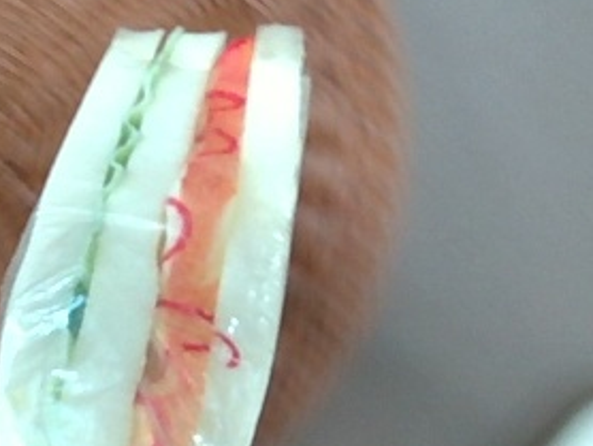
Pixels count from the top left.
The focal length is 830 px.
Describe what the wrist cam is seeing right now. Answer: A close-up of a sandwich in clear wrap, with white layers, a thin green filling and an orange-red filling with red squiggles. It's in front of a blurry brown surface. The right side of the frame is mostly plain grey, with a pale shape in the bottom corner.
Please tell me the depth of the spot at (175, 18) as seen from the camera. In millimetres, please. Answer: About 292 mm.
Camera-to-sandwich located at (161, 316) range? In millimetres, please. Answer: About 133 mm.
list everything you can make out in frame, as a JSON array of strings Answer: ["wrapped sandwich", "brown surface", "grey background", "pale blurry shape in the bottom right corner"]
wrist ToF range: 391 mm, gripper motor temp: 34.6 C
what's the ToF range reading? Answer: The wrist ToF range reads 391 mm.
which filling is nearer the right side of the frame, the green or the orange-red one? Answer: the orange-red one
